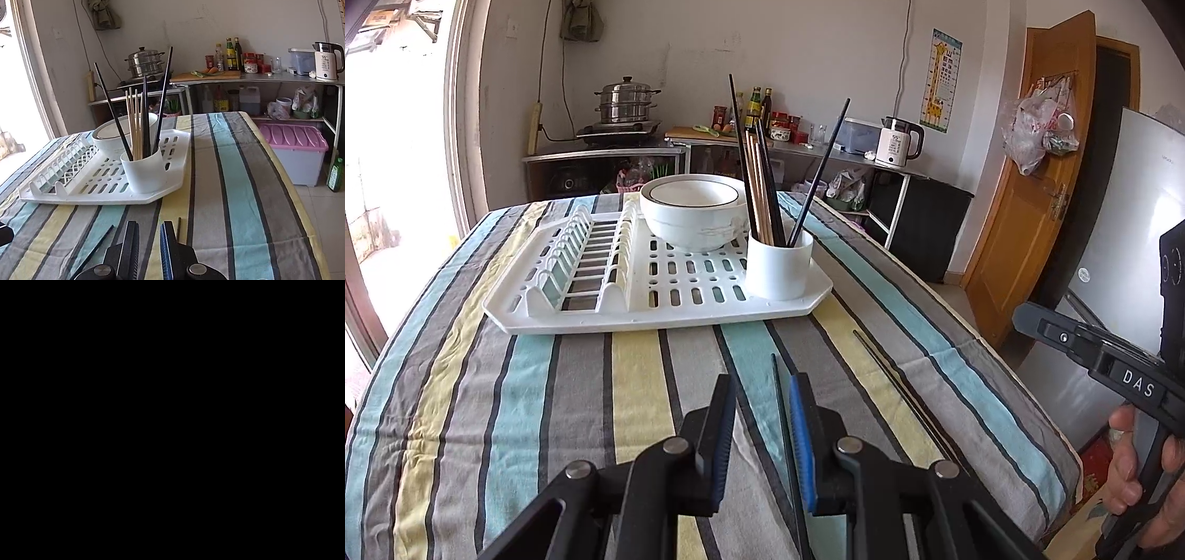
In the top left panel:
1. Looking at this photo, what's the depth of pixel column 289, row 263? Roughly is fine. Answer in a sentence.
The depth is 0.19 metres.
2. Looking at this photo, what's the depth of pixel column 91, row 49? Roughly is fine. Answer in a sentence.
The depth is 1.52 metres.
3. Looking at this photo, what's the depth of pixel column 99, row 3? Roughly is fine. Answer in a sentence.
The depth is 1.47 metres.
4. Looking at this photo, what's the depth of pixel column 269, row 248? Roughly is fine. Answer in a sentence.
The depth is 0.21 metres.
5. Looking at this photo, what's the depth of pixel column 242, row 71? Roughly is fine. Answer in a sentence.
The depth is 1.50 metres.
6. Looking at this photo, what's the depth of pixel column 192, row 164? Roughly is fine. Answer in a sentence.
The depth is 0.42 metres.
